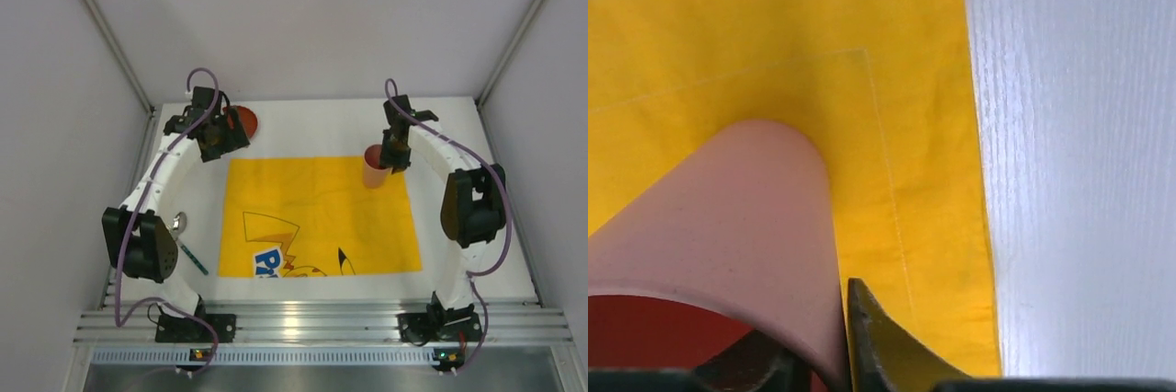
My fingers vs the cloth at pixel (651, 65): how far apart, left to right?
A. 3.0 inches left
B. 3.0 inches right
A
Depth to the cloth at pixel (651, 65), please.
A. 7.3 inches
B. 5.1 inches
A
